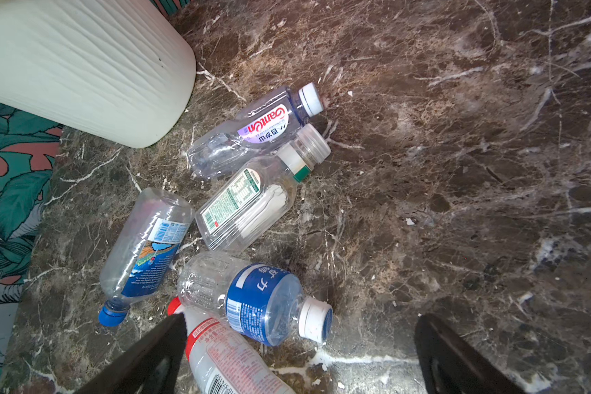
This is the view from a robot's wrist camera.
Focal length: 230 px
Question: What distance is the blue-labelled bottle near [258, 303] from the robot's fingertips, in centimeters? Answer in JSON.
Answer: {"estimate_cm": 11.9}

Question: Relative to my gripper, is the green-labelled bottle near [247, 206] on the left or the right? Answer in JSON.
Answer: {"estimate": "left"}

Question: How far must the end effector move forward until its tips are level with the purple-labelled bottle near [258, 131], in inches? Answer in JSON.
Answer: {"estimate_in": 8.1}

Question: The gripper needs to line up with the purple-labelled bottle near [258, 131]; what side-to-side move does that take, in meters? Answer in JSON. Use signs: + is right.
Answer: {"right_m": -0.044}

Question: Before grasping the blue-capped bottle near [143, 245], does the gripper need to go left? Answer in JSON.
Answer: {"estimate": true}

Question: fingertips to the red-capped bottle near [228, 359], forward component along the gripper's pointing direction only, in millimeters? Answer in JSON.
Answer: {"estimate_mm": 68}

